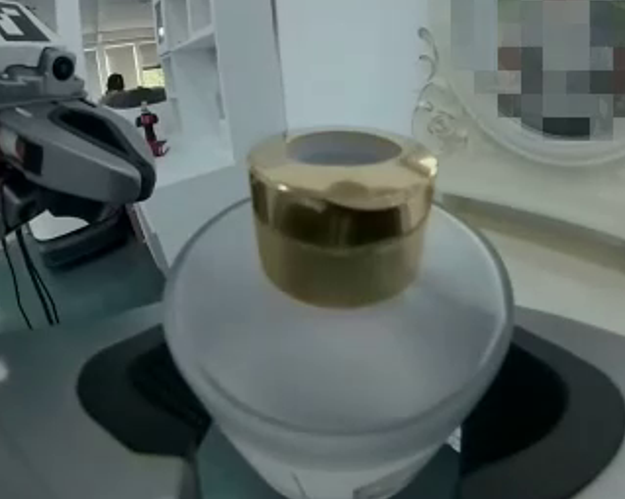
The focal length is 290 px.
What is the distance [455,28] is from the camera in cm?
46.5

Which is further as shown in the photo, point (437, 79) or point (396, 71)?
point (396, 71)

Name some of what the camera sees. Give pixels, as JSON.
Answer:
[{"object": "small bottle", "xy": [336, 341]}]

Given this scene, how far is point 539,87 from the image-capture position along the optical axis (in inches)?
17.04

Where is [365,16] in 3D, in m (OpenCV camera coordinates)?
(0.137, -0.633, 0.635)

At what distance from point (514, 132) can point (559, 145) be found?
0.098m

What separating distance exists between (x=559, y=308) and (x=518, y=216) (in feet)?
0.648

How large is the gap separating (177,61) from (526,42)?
1610mm

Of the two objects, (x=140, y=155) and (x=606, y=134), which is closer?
(x=140, y=155)

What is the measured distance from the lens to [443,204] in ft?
1.993

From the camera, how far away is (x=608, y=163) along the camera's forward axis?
14.79 inches

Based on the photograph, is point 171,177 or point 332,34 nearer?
point 332,34

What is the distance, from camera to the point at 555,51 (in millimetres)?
373

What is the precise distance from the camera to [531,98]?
1.495 feet

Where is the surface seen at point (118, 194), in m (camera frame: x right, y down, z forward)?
(-0.114, -0.026, 0.158)

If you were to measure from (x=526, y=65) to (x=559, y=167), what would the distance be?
0.224m

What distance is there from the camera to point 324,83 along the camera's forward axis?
2.955 feet

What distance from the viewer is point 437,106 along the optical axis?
1.934 feet
